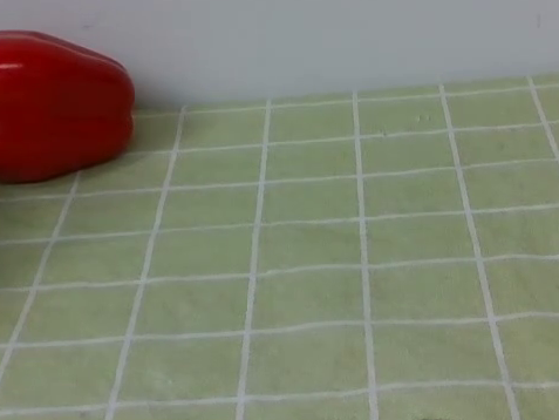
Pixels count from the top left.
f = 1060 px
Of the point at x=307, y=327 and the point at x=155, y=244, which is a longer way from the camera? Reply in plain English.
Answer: Checking the point at x=307, y=327 against the point at x=155, y=244, the farther from the camera turns out to be the point at x=155, y=244.
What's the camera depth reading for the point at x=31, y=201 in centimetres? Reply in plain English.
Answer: The point at x=31, y=201 sits 51 centimeters from the camera.
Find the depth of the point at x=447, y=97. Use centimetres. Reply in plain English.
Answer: In this image, the depth of the point at x=447, y=97 is roughly 55 centimeters.
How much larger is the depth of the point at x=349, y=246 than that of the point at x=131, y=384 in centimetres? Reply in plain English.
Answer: The extra depth of the point at x=349, y=246 over the point at x=131, y=384 is 6 centimeters.
